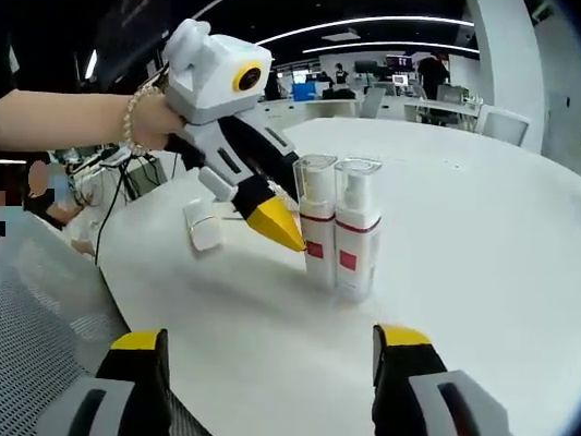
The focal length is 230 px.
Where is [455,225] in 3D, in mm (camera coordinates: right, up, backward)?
(230, -7, -261)

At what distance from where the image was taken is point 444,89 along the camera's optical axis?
8.581 ft

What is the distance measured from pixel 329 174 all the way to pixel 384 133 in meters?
0.705

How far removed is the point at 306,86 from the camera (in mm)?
2585

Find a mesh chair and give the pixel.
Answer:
(23, 337)

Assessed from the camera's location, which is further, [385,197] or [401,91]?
[401,91]

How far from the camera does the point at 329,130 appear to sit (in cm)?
84.9

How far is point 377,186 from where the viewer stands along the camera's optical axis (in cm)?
38.3

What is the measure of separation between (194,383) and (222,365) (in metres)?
0.029

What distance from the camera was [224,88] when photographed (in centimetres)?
14.6

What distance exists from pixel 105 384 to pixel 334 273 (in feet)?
0.581

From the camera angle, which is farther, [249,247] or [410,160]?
[410,160]

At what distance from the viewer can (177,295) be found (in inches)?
8.99

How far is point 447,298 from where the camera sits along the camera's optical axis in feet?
0.571

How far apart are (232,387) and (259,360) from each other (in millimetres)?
32

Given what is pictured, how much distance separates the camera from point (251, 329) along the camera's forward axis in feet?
0.604

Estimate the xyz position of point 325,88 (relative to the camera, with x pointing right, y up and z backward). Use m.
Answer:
(0.499, 1.736, -2.737)

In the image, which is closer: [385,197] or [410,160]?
[385,197]
